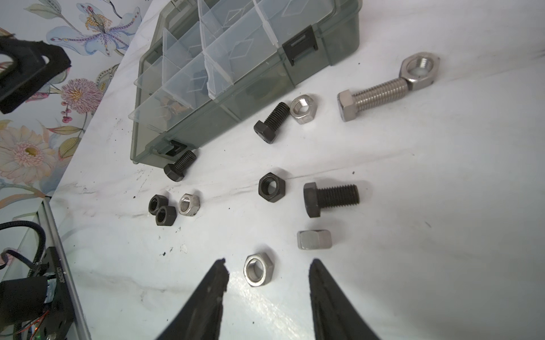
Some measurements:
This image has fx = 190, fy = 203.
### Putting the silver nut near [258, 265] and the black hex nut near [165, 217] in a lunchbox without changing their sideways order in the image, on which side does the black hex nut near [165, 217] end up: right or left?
left

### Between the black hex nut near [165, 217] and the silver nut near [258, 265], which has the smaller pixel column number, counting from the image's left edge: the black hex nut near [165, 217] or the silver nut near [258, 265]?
the black hex nut

